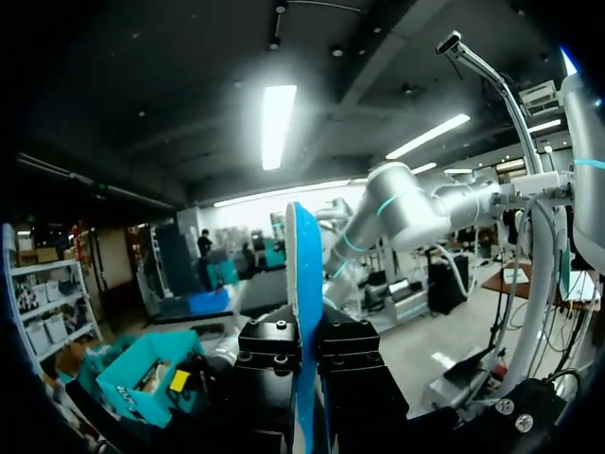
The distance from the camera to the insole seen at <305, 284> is 0.094 metres.
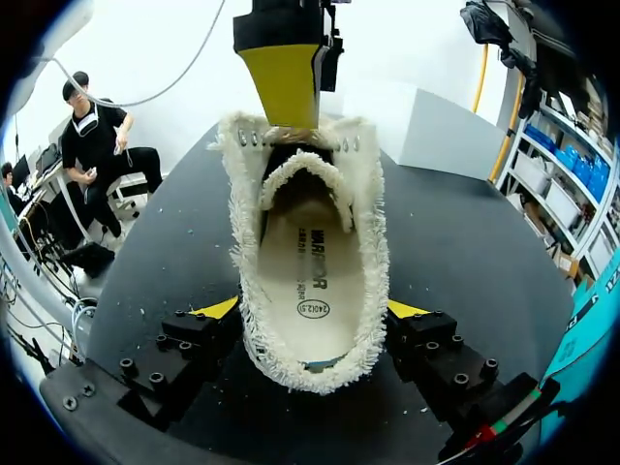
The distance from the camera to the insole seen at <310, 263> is 0.121 metres.
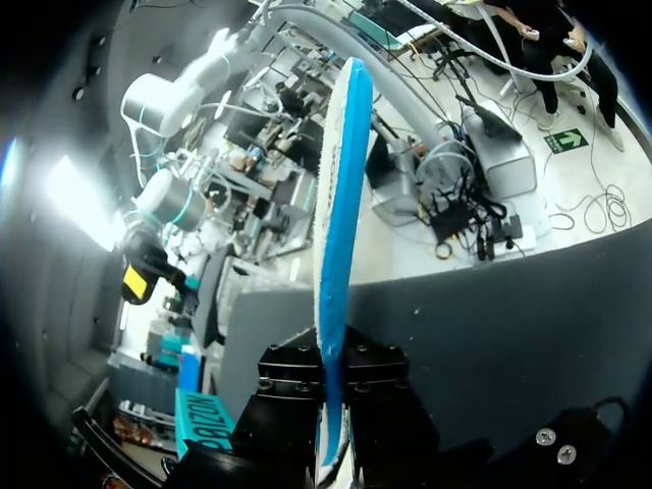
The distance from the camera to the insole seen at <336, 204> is 0.067 metres.
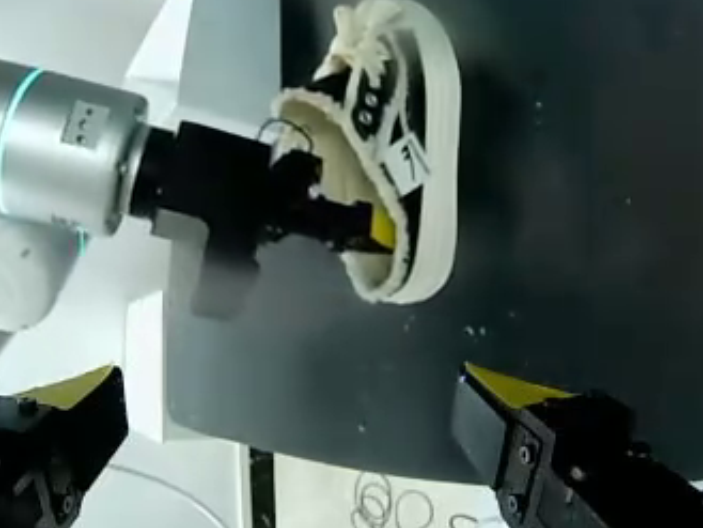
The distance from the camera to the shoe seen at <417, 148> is 0.310 metres.
